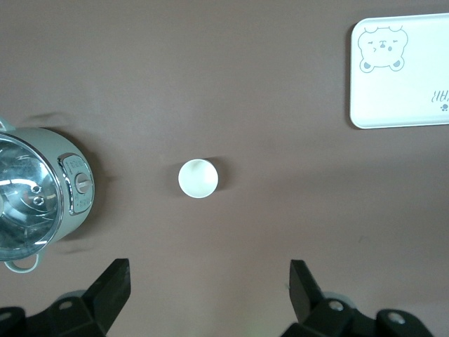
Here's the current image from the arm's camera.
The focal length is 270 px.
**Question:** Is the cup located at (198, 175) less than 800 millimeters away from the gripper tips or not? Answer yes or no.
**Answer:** yes

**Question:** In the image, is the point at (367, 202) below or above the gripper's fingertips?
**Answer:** above

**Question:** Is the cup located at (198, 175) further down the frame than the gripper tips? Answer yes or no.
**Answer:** no

